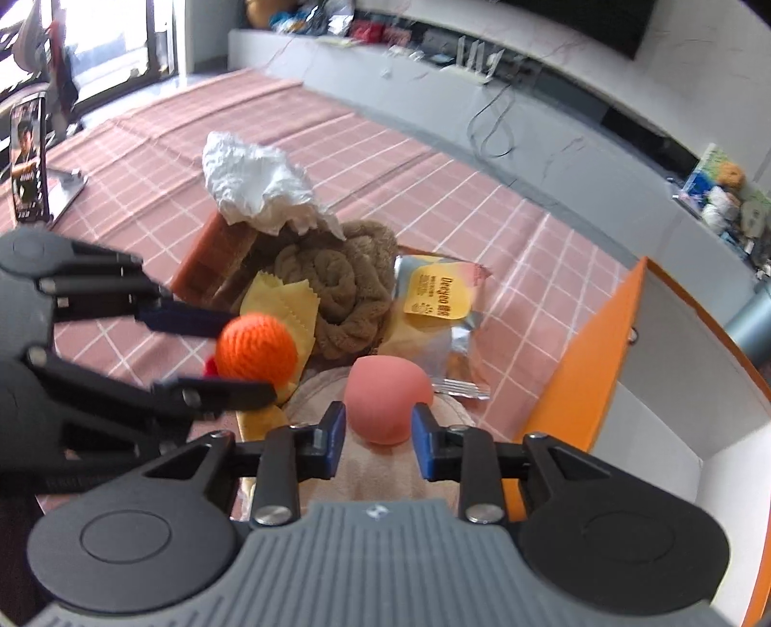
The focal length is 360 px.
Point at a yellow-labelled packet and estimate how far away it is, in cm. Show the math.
Pixel: (437, 290)
Edges: (407, 291), (470, 291)
Span in pixels = 470 − 407 = 63 px
Actual span ≈ 4.6 cm
Depth = focal length × actual span / span in pixels = 360 × 4.6 / 63 = 26.3 cm
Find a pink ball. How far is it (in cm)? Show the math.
Pixel: (384, 388)
Edges: (376, 443), (398, 357)
Span in pixels = √((398 − 376)² + (443 − 357)²) = 89 px
Actual span ≈ 5.0 cm
Depth = focal length × actual span / span in pixels = 360 × 5.0 / 89 = 20.2 cm
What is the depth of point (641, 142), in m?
1.04
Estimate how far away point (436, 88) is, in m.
1.23
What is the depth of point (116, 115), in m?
0.47
